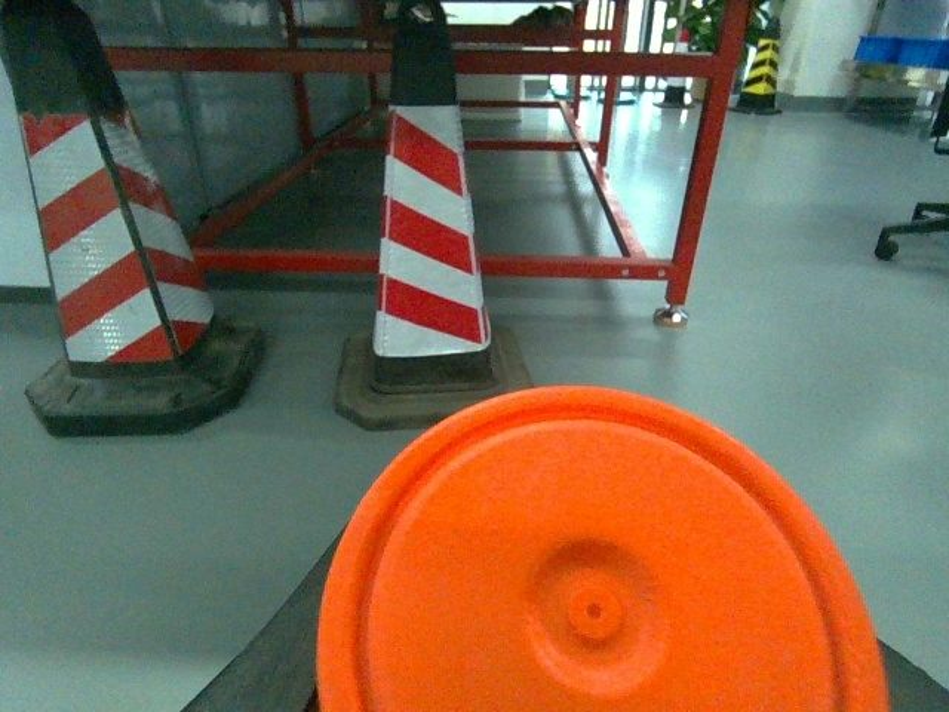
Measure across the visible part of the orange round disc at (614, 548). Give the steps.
Physical size: about 5.5 cm
Edge pixels: (338, 548), (837, 548)
Size in the image = 837 - 338 = 499 px
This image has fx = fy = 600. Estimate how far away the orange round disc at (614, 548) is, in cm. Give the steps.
Depth = focal length * physical size / size in the image = 600 * 5.5 / 499 = 6.6 cm
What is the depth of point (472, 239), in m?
1.001
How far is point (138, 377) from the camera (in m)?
1.043
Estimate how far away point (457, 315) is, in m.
1.043
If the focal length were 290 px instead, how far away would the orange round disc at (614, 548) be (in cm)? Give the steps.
Depth = focal length * physical size / size in the image = 290 * 5.5 / 499 = 3.2 cm
